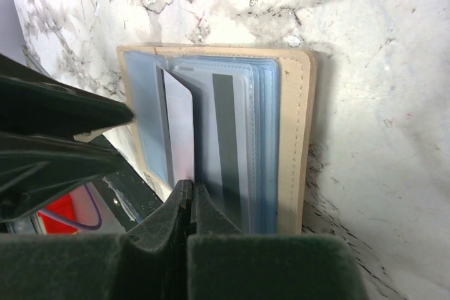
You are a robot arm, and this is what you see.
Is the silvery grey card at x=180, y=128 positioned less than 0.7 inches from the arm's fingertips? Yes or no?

No.

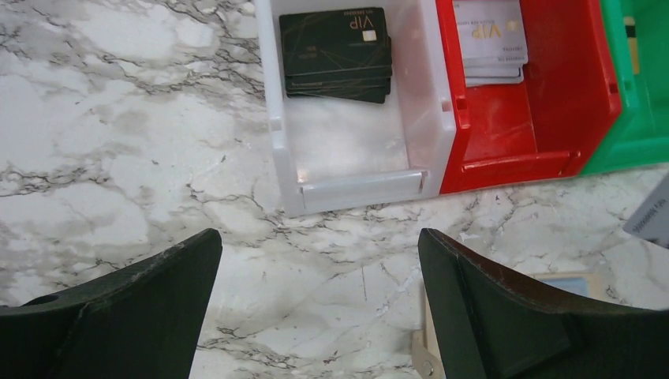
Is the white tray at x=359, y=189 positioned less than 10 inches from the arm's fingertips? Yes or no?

Yes.

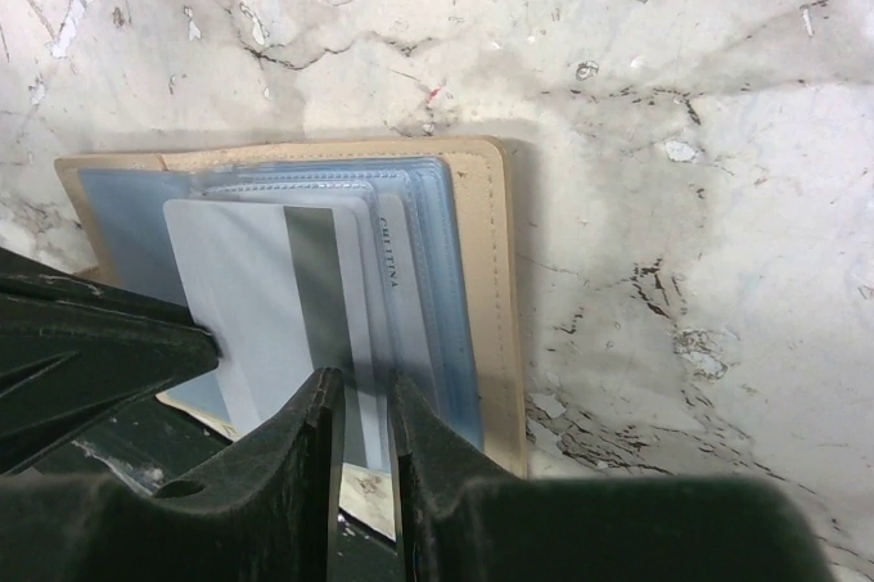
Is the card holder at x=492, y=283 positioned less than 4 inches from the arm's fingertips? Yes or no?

Yes.

